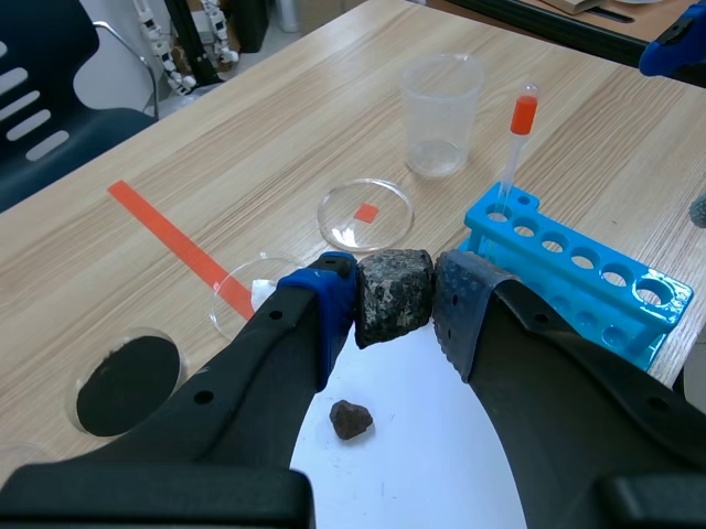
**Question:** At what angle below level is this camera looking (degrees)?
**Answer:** About 53 degrees.

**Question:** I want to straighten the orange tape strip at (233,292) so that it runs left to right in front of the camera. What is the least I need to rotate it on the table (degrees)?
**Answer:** About 43 degrees.

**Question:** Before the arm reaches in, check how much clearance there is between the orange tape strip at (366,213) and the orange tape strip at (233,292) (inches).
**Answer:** About 5 in.

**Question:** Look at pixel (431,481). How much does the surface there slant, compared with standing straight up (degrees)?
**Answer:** About 89 degrees.

